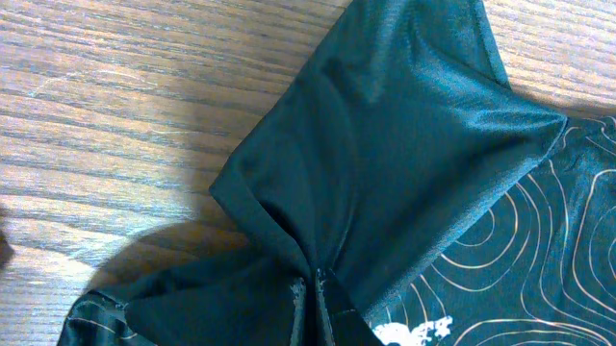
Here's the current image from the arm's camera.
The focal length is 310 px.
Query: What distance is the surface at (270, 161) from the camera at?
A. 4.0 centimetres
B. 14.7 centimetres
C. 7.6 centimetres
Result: B
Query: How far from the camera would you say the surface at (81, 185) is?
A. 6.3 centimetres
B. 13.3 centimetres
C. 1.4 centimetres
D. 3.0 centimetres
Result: B
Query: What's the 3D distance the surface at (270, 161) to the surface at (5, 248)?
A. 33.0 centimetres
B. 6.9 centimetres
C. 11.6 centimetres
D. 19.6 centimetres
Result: C
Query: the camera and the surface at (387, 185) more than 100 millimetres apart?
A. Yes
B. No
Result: A
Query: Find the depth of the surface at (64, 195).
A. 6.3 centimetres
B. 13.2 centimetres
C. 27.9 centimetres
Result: B
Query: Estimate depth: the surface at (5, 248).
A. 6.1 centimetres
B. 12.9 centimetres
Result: B
